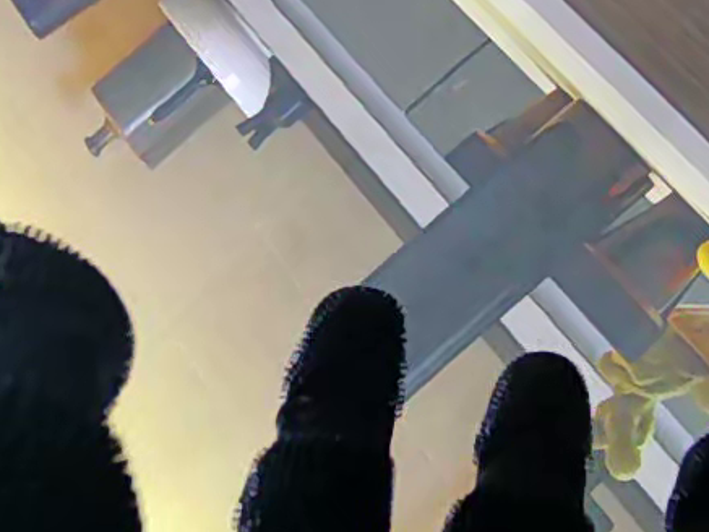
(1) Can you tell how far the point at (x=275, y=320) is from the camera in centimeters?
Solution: 65.8
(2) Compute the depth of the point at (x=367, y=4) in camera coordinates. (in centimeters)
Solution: 66.5
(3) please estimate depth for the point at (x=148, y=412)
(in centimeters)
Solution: 69.0
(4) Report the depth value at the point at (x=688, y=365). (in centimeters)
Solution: 53.1
